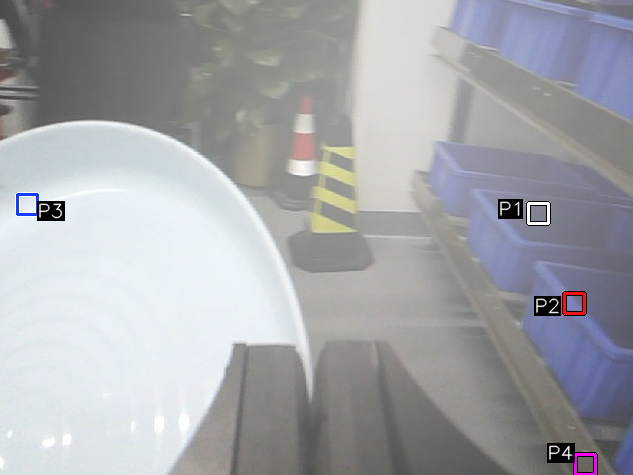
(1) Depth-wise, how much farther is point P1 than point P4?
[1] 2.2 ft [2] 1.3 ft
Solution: 1
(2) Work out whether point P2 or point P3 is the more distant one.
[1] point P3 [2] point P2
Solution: 2
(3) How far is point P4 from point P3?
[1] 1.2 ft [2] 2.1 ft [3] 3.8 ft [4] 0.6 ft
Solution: 3
